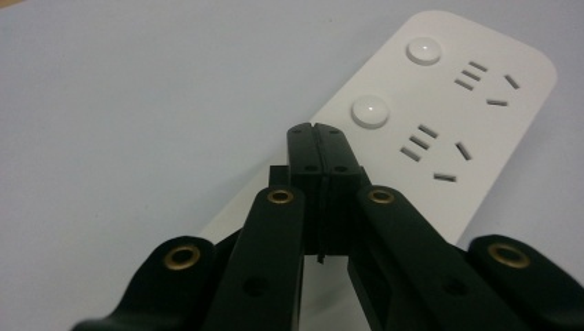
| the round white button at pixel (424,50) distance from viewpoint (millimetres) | 133 |
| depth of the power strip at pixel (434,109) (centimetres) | 12.1 |
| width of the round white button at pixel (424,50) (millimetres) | 15 |
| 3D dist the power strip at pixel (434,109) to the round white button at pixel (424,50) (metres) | 0.031 |
